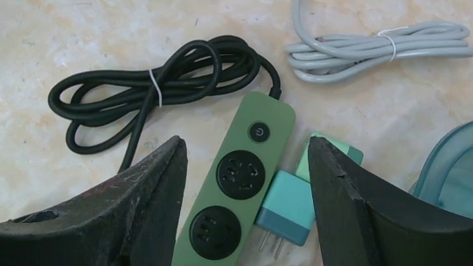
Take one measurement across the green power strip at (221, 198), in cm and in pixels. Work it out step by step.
True span: about 4.4 cm
Edges: (200, 190), (256, 213)
Span in pixels = sqrt((256 - 200)^2 + (213 - 190)^2) = 61 px
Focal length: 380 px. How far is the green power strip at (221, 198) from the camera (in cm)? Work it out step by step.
Depth = focal length * true span / span in pixels = 380 * 4.4 / 61 = 27.4 cm
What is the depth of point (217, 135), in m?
0.321
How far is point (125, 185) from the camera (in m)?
0.094
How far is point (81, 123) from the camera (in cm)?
30.0
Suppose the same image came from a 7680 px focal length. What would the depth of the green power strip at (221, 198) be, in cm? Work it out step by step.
Depth = focal length * true span / span in pixels = 7680 * 4.4 / 61 = 554.0 cm
